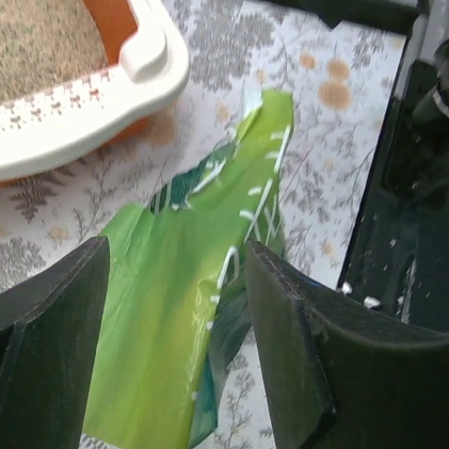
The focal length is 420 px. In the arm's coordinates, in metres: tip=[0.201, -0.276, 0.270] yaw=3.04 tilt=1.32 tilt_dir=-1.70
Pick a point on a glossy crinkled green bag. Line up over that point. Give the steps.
Glossy crinkled green bag: at (175, 246)
Going straight down, the gripper lands at: (164, 284)
Offset right in the picture ≈ 0.006 m
Offset up in the picture ≈ 0.022 m
Picture right, in the arm's axes = (cos(yaw), sin(yaw)) = (cos(3.04), sin(3.04)) = (-0.995, 0.101)
Picture up, in the arm's axes = (-sin(yaw), cos(yaw)) = (-0.101, -0.995)
Move = offset right × picture right + offset up × picture up = 0.006 × (-0.995, 0.101) + 0.022 × (-0.101, -0.995) = (-0.008, -0.021) m
New position = tip + move = (0.201, -0.276) + (-0.008, -0.021) = (0.193, -0.297) m
Length of the move = √((-0.008)² + (-0.021)²) = 0.022 m
Lined up before moving (within 0.02 m)? 0.022 ≥ 0.02, so no
